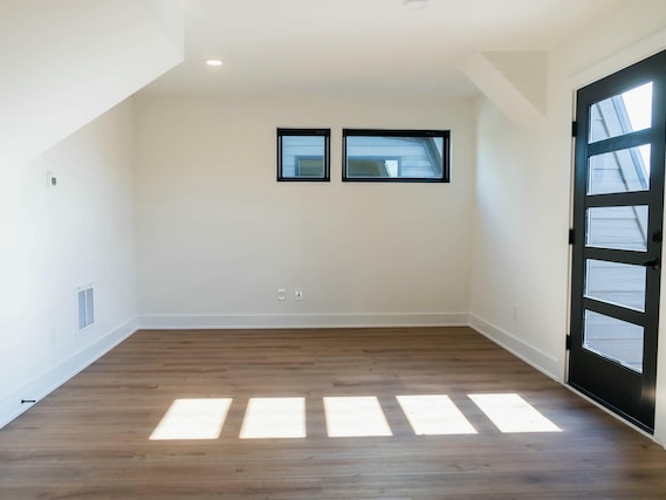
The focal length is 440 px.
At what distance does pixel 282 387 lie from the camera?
10.6ft

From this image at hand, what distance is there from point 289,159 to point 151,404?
3027 mm

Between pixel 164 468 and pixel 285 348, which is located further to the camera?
pixel 285 348

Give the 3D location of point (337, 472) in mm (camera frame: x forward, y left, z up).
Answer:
(2134, -22, -1082)

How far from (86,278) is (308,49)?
265 centimetres

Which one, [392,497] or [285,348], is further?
[285,348]

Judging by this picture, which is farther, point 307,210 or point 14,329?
point 307,210

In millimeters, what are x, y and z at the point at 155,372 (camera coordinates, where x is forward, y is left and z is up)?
(3514, 1441, -994)

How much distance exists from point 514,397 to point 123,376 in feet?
9.63

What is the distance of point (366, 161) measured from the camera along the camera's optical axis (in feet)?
16.7

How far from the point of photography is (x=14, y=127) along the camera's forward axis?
2330mm

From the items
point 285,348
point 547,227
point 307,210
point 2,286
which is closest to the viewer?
point 2,286

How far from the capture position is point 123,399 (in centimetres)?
297

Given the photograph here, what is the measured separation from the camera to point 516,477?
212cm

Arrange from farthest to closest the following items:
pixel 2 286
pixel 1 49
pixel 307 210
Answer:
1. pixel 307 210
2. pixel 2 286
3. pixel 1 49

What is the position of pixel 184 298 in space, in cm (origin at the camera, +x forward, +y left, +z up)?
(495, 169, -55)

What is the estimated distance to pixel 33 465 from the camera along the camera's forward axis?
2148 mm

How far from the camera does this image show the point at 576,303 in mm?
3196

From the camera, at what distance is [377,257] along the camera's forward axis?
5119 mm

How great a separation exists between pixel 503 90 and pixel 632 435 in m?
2.68

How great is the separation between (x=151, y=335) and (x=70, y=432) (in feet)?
7.22

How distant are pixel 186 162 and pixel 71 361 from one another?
2.40 meters

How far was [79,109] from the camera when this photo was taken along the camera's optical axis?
2640mm
